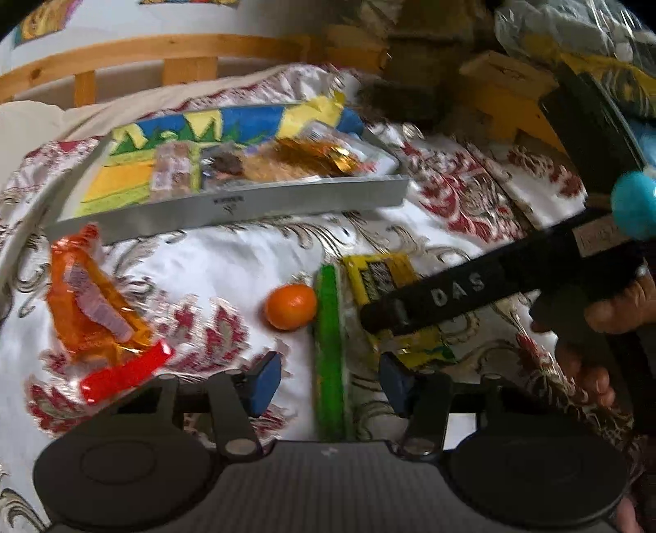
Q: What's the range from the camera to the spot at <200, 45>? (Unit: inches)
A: Around 16.7 inches.
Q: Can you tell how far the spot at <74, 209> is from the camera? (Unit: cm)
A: Around 22.9 centimetres.
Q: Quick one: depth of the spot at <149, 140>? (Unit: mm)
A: Around 339 millimetres.
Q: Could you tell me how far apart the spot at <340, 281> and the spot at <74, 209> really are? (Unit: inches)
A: Around 11.4 inches.
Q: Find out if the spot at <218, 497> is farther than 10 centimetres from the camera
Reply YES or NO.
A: NO.
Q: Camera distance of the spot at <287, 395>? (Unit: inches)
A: Around 6.2 inches.
